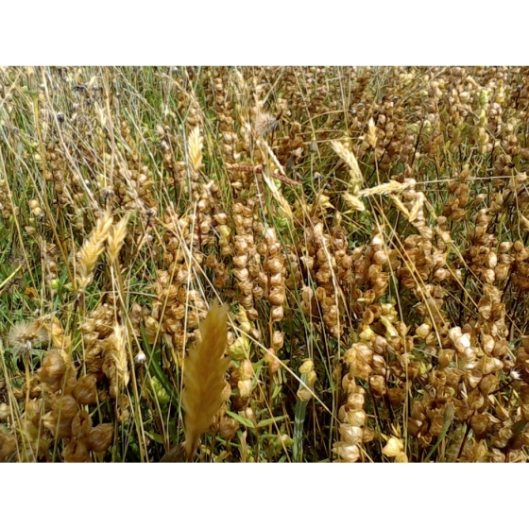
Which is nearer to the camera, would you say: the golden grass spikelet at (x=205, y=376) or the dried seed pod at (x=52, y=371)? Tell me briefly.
Closer: the golden grass spikelet
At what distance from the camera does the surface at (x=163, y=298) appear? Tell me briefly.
37.7 centimetres.
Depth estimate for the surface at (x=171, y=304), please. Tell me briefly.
37.4 centimetres.
